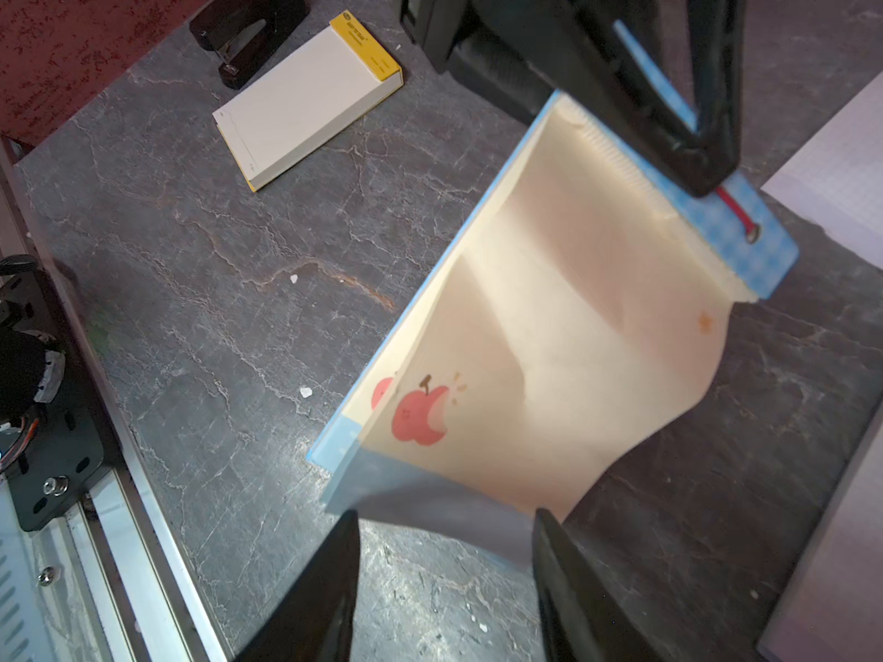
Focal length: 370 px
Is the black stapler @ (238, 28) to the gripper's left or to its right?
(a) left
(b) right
(a) left
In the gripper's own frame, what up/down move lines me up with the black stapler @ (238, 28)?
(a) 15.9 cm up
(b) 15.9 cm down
(a) 15.9 cm up
